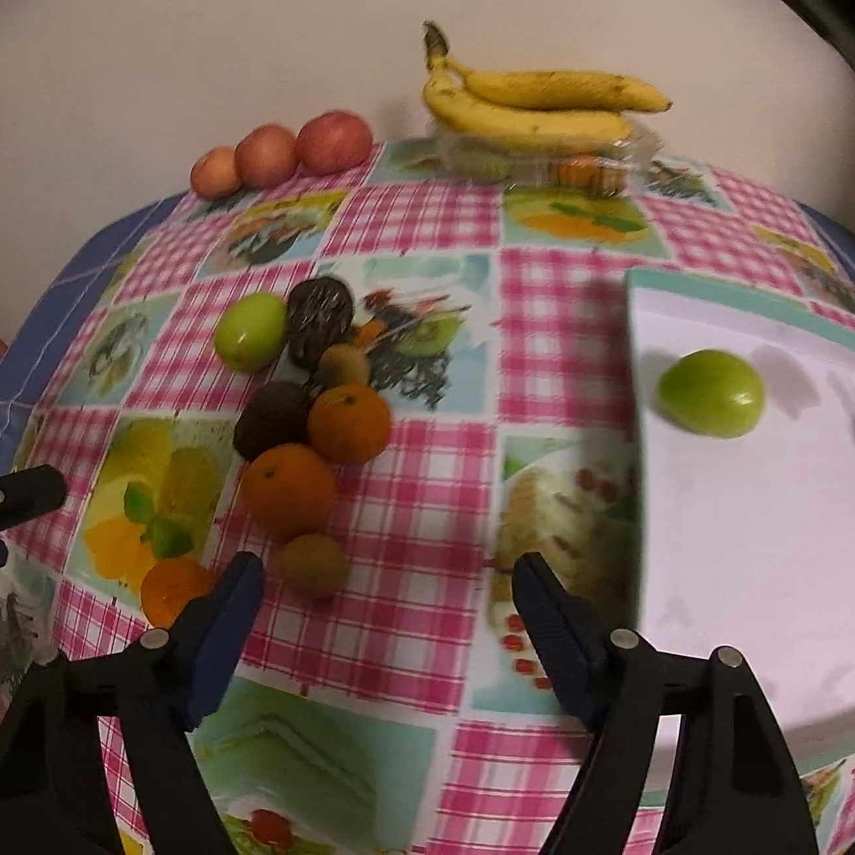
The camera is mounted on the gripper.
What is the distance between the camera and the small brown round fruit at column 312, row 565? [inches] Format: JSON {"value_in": 5.6}
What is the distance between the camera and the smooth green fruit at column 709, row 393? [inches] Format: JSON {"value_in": 4.8}
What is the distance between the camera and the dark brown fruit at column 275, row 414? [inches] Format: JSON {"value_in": 6.7}
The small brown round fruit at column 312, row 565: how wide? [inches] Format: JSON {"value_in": 1.0}
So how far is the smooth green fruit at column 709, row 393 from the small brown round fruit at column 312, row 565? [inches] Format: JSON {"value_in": 6.7}
